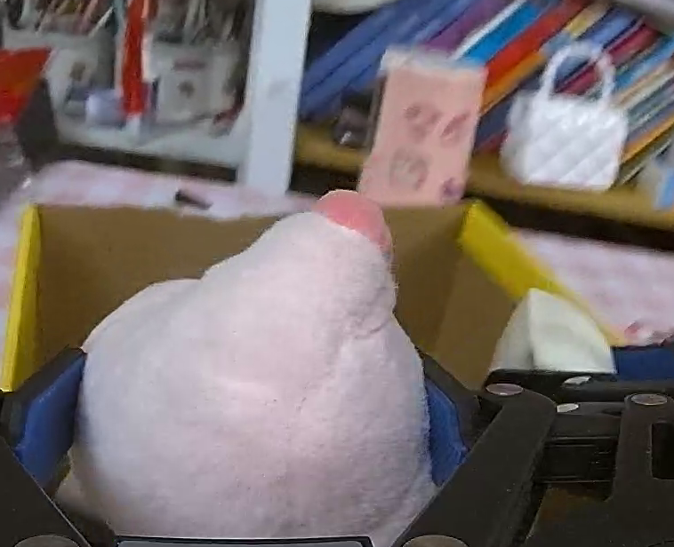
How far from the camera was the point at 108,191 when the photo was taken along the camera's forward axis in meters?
0.56

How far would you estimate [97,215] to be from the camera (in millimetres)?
289

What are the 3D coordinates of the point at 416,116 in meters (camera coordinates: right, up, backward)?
(0.059, 0.111, -0.468)

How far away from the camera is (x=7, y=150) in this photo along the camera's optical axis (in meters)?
0.48

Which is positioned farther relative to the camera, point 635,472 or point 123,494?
point 123,494

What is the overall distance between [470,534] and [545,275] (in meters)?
0.25

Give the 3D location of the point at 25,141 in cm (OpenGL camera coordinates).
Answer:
(-27.7, 11.5, -53.9)

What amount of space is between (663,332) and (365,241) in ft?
1.54

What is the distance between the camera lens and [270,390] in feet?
0.34

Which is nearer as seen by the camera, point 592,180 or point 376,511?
point 376,511

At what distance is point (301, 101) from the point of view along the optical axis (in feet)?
2.11

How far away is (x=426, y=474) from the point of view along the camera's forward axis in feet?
0.39

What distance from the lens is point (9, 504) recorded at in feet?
0.22

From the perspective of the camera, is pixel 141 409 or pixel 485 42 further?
pixel 485 42

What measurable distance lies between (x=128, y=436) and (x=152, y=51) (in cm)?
64.1

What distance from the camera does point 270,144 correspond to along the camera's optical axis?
593 mm

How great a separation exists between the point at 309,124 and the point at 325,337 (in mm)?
562
